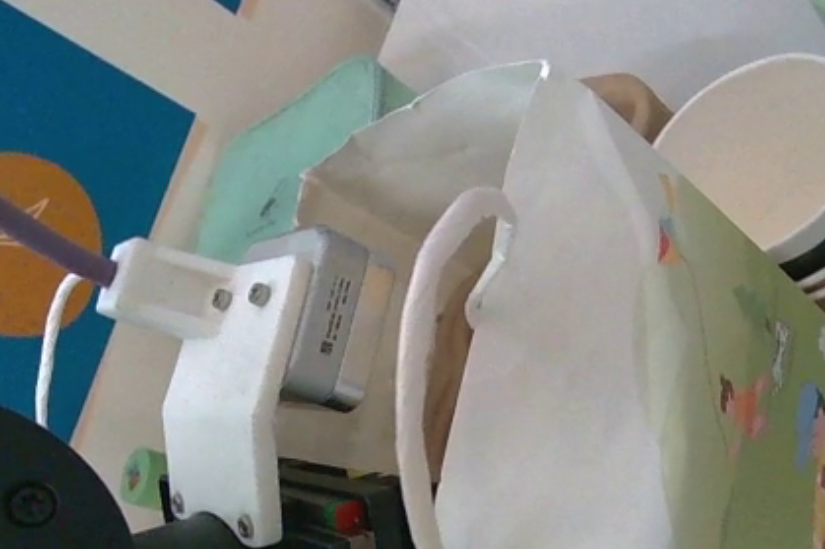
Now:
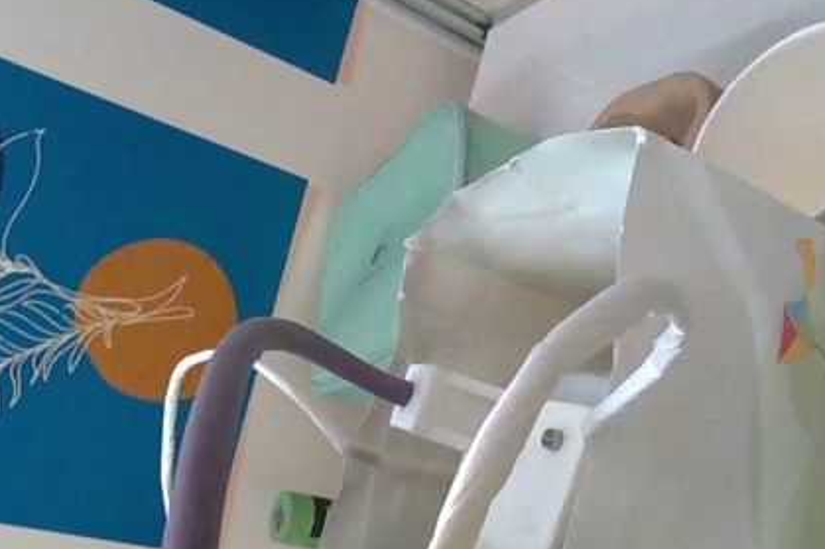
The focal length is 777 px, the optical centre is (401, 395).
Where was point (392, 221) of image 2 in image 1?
[289, 174]
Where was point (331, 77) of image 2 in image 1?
[233, 7]
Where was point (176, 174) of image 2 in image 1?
[46, 82]
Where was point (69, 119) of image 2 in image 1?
out of view
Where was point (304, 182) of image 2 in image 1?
[191, 115]
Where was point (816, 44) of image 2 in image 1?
[783, 75]
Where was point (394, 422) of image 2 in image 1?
moved
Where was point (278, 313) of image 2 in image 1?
hidden
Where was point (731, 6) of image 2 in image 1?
[661, 16]
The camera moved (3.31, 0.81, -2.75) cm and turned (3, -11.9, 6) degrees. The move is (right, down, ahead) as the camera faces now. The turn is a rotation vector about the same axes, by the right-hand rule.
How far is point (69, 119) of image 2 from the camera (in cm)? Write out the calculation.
Match in image 1: out of view, so can't triangulate
Depth ≈ 71.9 cm
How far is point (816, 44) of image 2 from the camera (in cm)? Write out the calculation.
Match in image 1: (783, 75)
Lens distortion: small
With the camera's turn undone = (783, 75) rotated by (-3, 11.9, -6) degrees = (957, 32)
Parallax in x = 957 - 816 = 141 px
Pixels from centre = 957 - 401 = 556 px
Depth = (focal length × move right - pixels from centre × move ahead) / parallax = (777 × 3.31 - 556 × (-2.75)) / 141 = (2571.87 - (-1529)) / 141 = 4100.87 / 141 = 29.1 cm
